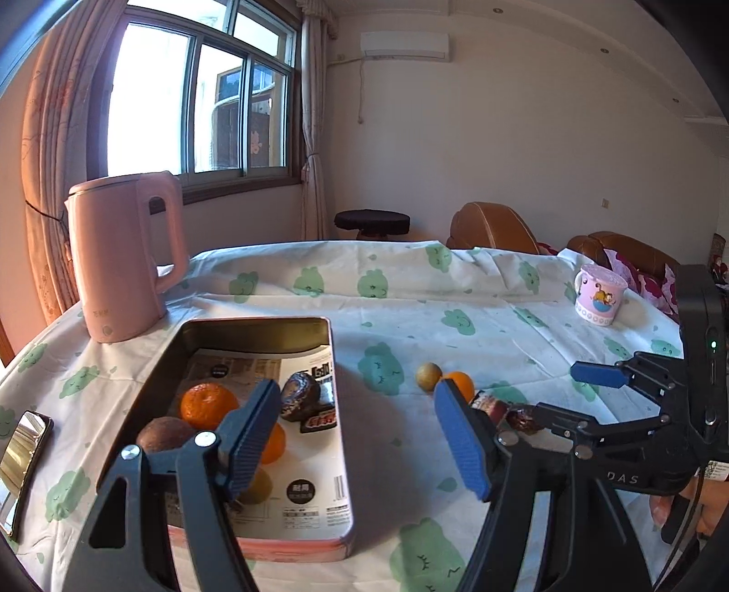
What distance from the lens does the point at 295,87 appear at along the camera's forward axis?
1718mm

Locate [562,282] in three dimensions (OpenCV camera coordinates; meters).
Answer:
(0.402, -0.058, 0.434)

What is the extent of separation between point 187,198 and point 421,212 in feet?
6.318

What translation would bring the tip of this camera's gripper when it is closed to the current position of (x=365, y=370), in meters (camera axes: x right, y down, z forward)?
(0.008, 0.021, 0.133)

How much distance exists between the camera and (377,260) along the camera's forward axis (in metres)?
0.418

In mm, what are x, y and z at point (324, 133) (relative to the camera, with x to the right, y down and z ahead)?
(-291, -1600, 2125)

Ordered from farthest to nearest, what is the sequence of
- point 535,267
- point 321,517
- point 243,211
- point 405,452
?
point 243,211 > point 535,267 > point 405,452 > point 321,517

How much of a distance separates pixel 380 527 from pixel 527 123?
2.828 meters

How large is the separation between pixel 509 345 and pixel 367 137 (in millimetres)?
2454

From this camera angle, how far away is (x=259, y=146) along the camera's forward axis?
169.5 centimetres

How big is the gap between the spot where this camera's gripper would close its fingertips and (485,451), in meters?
0.072

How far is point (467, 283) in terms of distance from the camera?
16.10 inches

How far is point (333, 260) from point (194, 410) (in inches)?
11.77

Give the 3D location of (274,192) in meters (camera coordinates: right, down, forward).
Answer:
(-0.598, -0.864, 1.827)

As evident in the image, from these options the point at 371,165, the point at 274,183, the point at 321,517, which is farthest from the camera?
the point at 371,165

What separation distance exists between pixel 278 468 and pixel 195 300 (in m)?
0.292

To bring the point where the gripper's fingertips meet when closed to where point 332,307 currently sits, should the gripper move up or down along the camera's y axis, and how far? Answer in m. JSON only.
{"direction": "up", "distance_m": 0.040}

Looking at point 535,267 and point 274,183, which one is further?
point 274,183

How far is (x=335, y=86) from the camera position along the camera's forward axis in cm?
196.0

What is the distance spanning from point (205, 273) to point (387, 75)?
8.425 feet

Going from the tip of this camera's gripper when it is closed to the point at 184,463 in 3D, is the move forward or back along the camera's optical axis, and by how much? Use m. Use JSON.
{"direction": "back", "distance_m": 0.069}

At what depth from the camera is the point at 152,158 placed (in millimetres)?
893

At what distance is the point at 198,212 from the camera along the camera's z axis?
3.887 feet

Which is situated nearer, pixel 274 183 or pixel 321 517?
pixel 321 517

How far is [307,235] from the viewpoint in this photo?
7.682 ft

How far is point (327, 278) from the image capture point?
0.399 meters

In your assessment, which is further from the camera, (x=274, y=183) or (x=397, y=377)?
(x=274, y=183)
